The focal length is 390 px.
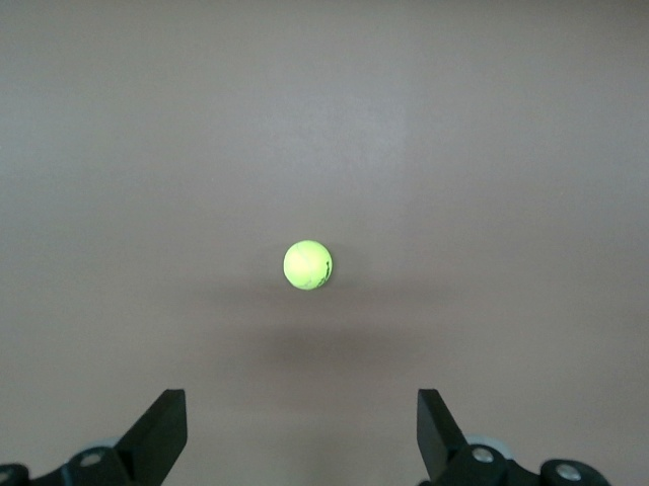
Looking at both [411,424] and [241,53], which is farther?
[411,424]

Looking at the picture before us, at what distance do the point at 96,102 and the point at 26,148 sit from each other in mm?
121

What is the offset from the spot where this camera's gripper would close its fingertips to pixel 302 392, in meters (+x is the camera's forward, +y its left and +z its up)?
(0.429, 0.027, -0.157)

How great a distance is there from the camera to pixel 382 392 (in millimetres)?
589

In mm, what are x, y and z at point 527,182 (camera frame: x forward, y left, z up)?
(546, -279, 90)

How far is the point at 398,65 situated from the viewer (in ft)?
1.73

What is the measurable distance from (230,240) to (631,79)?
590 mm

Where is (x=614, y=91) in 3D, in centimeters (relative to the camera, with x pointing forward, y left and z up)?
(52.7, -38.7, 21.1)

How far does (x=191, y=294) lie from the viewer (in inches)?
22.70

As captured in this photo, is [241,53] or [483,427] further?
[483,427]

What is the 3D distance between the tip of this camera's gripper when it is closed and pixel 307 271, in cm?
35.7

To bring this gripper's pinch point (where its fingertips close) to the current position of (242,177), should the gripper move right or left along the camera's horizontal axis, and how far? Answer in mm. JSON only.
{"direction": "left", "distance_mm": 109}

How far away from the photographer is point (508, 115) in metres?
0.53

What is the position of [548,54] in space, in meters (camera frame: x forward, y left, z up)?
(0.523, -0.296, 0.260)

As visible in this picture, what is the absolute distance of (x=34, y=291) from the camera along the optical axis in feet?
1.89

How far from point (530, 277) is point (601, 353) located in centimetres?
15.7

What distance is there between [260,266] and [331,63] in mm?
298

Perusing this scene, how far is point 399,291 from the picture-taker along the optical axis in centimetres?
57.2

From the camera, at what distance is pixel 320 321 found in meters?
0.58

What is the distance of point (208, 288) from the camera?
0.57 m

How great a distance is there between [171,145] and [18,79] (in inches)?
8.90

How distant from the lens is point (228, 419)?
1.964 feet

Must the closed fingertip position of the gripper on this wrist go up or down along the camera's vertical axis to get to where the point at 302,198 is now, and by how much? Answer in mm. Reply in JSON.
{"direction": "up", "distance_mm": 131}

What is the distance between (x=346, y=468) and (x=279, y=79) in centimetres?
58.1
